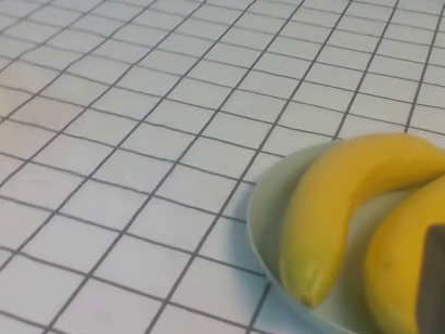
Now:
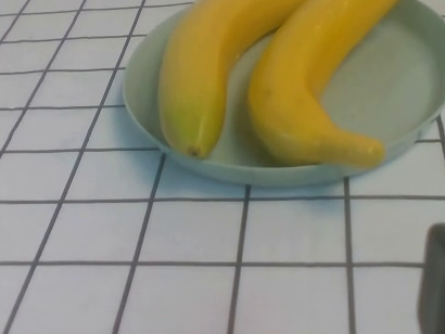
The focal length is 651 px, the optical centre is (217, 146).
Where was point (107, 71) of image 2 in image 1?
[232, 180]
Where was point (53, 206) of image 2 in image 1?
[158, 304]
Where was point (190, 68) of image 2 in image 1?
[319, 217]
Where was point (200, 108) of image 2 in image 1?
[321, 262]
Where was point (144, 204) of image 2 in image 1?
[242, 330]
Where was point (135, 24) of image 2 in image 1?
[265, 140]
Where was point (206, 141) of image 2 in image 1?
[319, 295]
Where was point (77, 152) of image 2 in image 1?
[189, 255]
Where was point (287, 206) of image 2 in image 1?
out of view
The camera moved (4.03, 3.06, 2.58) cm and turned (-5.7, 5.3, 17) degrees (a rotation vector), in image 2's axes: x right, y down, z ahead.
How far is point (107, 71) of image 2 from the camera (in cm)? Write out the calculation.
In image 1: (232, 180)
Lens distortion: small
With the camera's turn undone = (232, 180) rotated by (5.7, -5.3, -17) degrees = (172, 119)
Disparity in x = 172 − 107 = 65 px
Pixels from centre = 172 − 217 = -45 px
Depth = (focal length × move right − pixels from centre × move ahead) ÷ disparity = (651 × 4.03 − (-45) × 2.58) ÷ 65 = (2623.53 − (-116.1)) ÷ 65 = 2739.63 ÷ 65 = 42.1 cm
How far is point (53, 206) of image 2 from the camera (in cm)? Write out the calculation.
In image 1: (158, 304)
Lens distortion: small
With the camera's turn undone = (158, 304) rotated by (5.7, -5.3, -17) degrees = (138, 258)
Disparity in x = 138 − 53 = 85 px
Pixels from centre = 138 − 217 = -79 px
Depth = (focal length × move right − pixels from centre × move ahead) ÷ disparity = (651 × 4.03 − (-79) × 2.58) ÷ 85 = (2623.53 − (-203.82)) ÷ 85 = 2827.35 ÷ 85 = 33.3 cm
